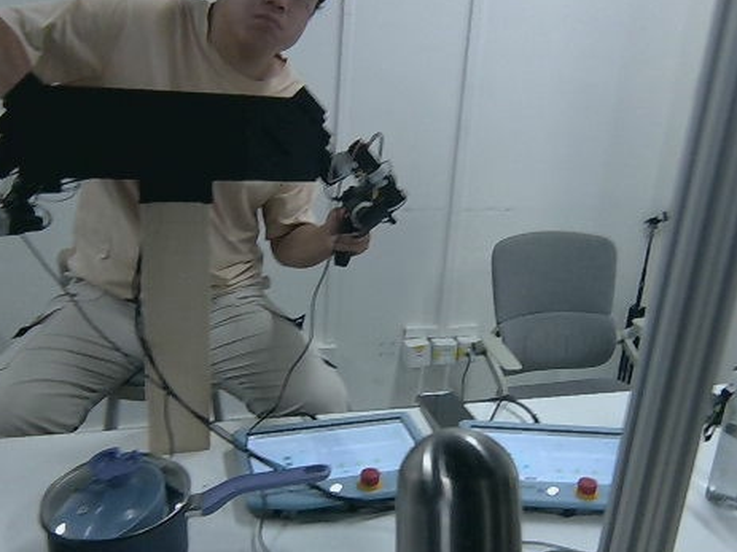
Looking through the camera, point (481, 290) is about 9 feet away.
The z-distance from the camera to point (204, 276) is 4 feet.
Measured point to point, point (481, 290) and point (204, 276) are 6 feet apart.
